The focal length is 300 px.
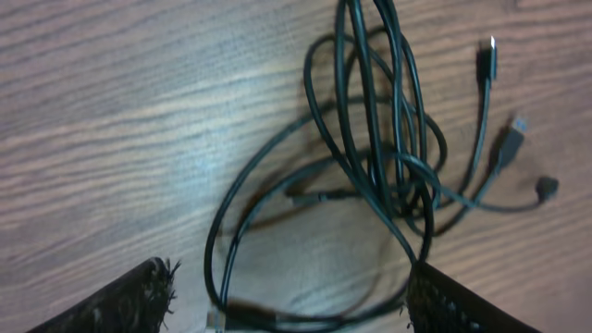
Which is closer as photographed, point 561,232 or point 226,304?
point 226,304

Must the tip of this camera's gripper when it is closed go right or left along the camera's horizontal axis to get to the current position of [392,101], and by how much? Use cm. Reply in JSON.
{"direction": "right", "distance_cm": 6.8}

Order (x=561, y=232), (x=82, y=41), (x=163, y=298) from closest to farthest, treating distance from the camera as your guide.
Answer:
1. (x=163, y=298)
2. (x=82, y=41)
3. (x=561, y=232)

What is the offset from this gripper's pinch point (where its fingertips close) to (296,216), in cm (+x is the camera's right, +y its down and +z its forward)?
(0.2, 0.3, 12.4)

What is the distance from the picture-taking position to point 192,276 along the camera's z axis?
213mm

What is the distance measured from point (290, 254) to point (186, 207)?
0.270 ft

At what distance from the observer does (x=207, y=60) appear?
0.200m

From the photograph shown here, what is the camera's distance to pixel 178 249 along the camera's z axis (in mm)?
210

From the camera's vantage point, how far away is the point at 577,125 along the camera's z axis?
0.791 ft

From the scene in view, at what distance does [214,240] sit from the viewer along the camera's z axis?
21.0 cm

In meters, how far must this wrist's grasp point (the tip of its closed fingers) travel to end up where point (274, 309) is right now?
0.150

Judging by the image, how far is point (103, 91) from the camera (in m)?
0.193

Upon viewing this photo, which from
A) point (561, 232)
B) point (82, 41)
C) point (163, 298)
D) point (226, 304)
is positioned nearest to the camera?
point (163, 298)

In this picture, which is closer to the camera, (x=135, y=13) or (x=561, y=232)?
(x=135, y=13)

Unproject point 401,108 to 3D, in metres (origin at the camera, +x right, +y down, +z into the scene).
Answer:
(0.079, -0.041, 0.219)

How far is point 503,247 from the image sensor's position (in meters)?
0.244

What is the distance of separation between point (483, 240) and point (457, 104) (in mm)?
112

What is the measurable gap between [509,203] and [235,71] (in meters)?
0.236

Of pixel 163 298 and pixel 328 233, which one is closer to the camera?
pixel 163 298

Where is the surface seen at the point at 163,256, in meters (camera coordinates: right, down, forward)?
(-0.091, 0.064, 0.209)

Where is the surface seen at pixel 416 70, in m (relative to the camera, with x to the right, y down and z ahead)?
(0.090, -0.069, 0.218)

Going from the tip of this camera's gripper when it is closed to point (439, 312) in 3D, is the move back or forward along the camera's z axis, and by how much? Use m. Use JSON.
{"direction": "back", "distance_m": 0.019}

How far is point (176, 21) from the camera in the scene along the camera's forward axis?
0.195 metres

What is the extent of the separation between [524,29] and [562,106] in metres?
0.070

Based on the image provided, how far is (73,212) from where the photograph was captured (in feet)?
0.652

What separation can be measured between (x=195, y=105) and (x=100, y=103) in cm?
6.0

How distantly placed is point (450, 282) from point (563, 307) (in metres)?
0.283
